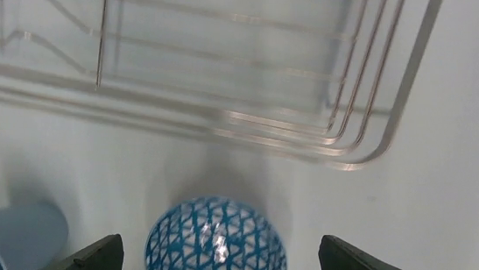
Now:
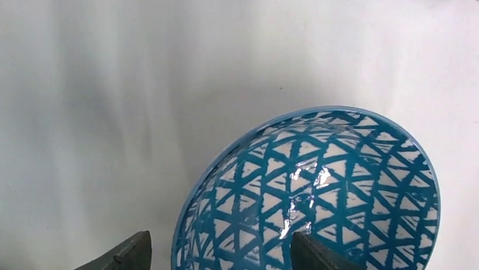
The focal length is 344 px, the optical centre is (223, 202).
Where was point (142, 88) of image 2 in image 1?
[151, 178]
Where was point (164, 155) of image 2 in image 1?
[162, 210]
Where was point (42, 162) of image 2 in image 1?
[106, 211]
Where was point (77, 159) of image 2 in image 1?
[121, 211]
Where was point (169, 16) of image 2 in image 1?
[162, 145]
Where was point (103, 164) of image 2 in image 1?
[133, 213]
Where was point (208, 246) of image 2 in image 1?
[178, 260]
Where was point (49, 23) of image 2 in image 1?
[111, 150]
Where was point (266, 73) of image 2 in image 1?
[213, 170]
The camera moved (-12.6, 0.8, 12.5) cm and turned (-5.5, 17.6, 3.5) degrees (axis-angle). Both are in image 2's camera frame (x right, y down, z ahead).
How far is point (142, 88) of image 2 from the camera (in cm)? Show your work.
In image 1: (151, 178)
Lens distortion: small
With the camera's turn undone = (151, 178) rotated by (5.5, -17.6, -3.5) degrees = (25, 148)
Shift in x = 25 - 142 = -117 px
Pixels from centre = 25 - 223 = -198 px
Depth = (focal length · move right - pixels from centre · move ahead) / shift = (344 · (-12.6) - (-198) · 12.5) / (-117) = (-4334.4 - (-2475)) / (-117) = -1859.4 / (-117) = 15.9 cm
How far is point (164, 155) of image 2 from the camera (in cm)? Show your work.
In image 1: (162, 210)
Lens distortion: small
With the camera's turn undone = (162, 210) rotated by (5.5, -17.6, -3.5) degrees = (42, 183)
Shift in x = 42 - 164 = -122 px
Pixels from centre = 42 - 223 = -181 px
Depth = (focal length · move right - pixels from centre · move ahead) / shift = (344 · (-12.6) - (-181) · 12.5) / (-122) = (-4334.4 - (-2262.5)) / (-122) = -2071.9 / (-122) = 17.0 cm
